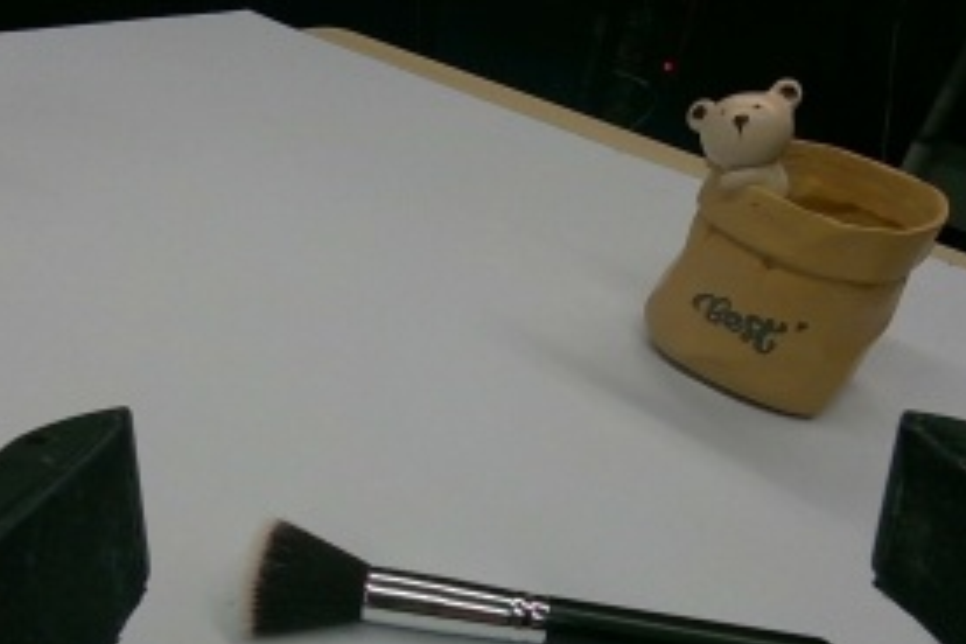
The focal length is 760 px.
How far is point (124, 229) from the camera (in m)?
0.344
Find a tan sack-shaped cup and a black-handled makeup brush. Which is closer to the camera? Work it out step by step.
Tan sack-shaped cup: pixel (792, 274), depth ~ 24.6 cm
Black-handled makeup brush: pixel (526, 607), depth ~ 18.7 cm
Compare the depths: 18.7 < 24.6
Closer: black-handled makeup brush
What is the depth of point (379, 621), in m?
0.188
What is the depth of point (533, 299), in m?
0.327
